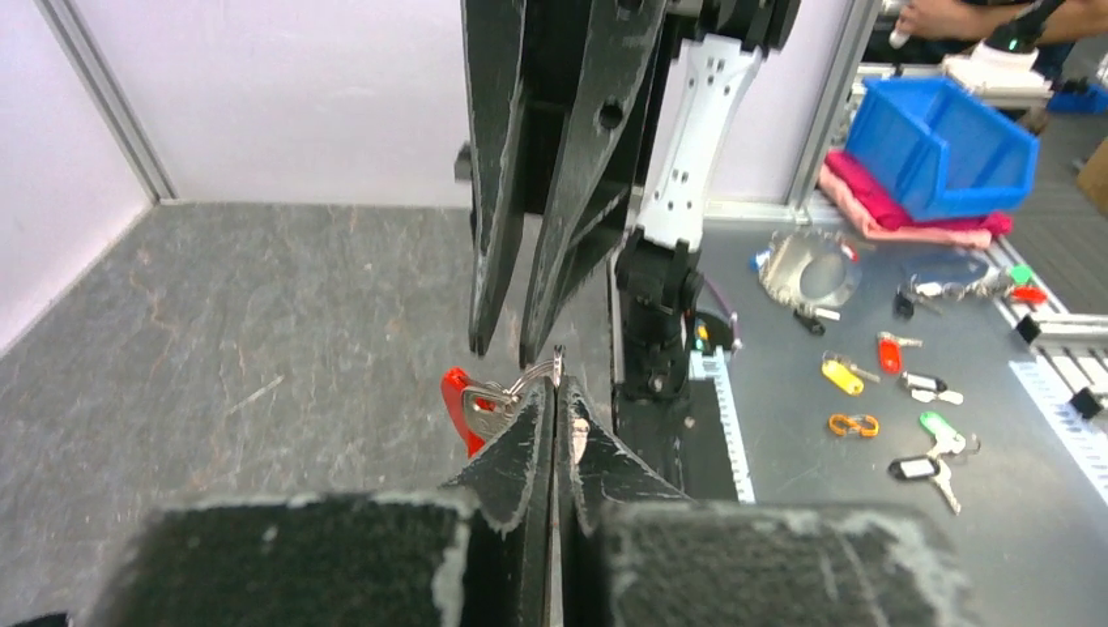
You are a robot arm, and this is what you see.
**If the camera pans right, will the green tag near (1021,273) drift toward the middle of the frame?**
yes

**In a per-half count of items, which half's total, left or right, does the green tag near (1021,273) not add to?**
left

